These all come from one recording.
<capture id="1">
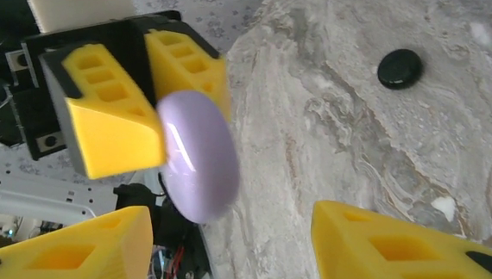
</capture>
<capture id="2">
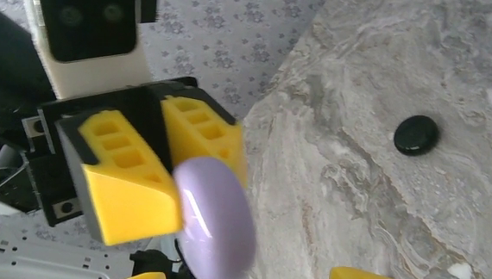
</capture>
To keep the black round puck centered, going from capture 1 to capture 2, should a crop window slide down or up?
down
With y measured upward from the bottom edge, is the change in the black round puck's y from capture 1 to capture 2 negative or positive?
negative
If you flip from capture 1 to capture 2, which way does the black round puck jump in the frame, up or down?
down
